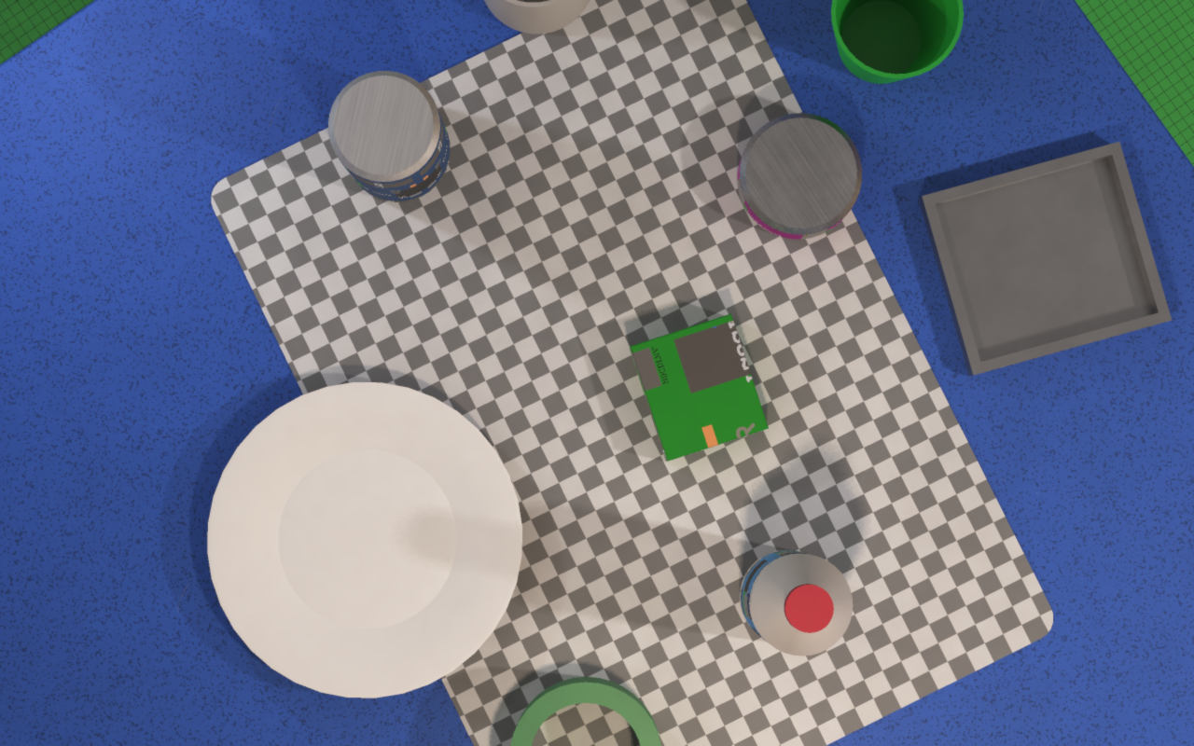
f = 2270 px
The box at (699, 387) lies at roughly 1.56 metres from the camera.
The can at (799, 175) appears at a camera distance of 1.57 metres.
The vector from the bottle at (796, 601) to the can at (799, 175) has a length of 0.32 metres.
The bottle at (796, 601) lies at roughly 1.41 metres from the camera.
The 3D distance between the spot at pixel (619, 635) and the box at (699, 387) comes to 0.18 metres.
In this image, the depth of the spot at pixel (827, 536) is roughly 1.59 metres.
The estimated depth of the spot at pixel (619, 635) from the camera is 1.58 metres.
